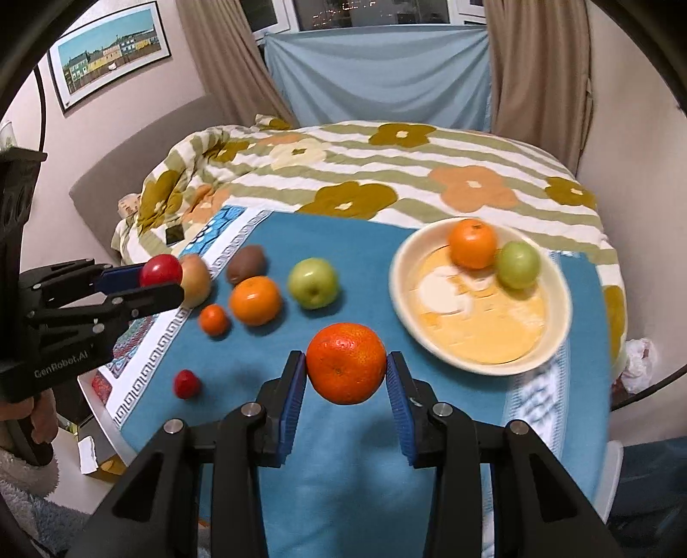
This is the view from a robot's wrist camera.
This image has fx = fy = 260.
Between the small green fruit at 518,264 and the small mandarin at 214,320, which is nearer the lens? The small green fruit
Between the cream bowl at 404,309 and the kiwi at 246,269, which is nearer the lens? The cream bowl
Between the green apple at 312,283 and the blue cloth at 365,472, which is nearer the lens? The blue cloth
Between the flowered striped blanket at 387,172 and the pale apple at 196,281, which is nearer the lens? The pale apple
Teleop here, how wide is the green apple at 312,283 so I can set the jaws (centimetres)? 5 centimetres
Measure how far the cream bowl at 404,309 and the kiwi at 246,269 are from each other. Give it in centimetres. 20 centimetres
